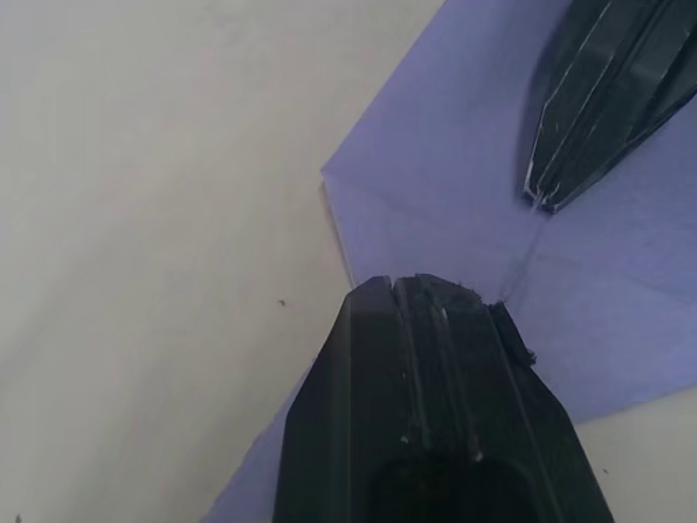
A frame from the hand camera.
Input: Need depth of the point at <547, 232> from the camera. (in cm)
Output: ~10.2 centimetres.
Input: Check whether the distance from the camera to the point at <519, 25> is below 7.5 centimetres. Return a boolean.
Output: False
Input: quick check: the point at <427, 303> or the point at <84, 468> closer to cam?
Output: The point at <427, 303>.
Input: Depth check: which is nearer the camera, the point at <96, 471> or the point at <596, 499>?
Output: The point at <596, 499>.
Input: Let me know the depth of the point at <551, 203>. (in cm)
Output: ~10.1 centimetres.
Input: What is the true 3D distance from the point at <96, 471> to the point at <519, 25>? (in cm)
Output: ~13.1 centimetres.
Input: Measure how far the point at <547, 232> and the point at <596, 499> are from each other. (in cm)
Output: ~5.7 centimetres.
